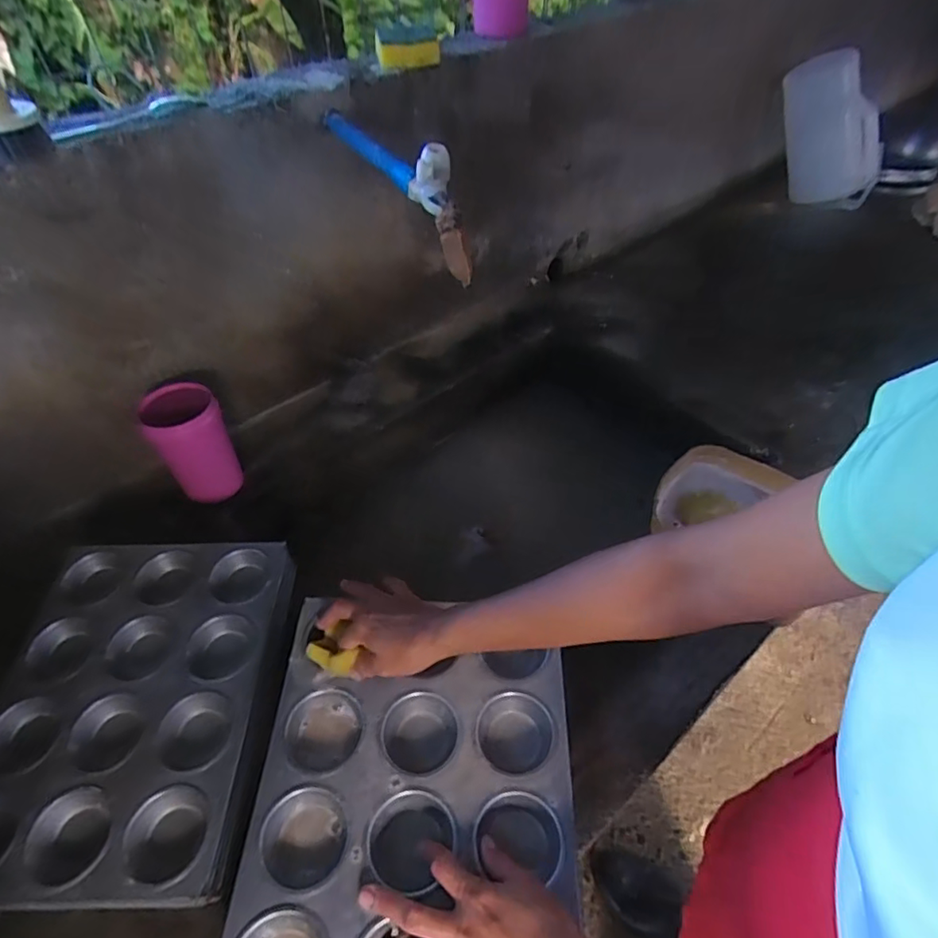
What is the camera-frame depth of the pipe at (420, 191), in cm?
62.3
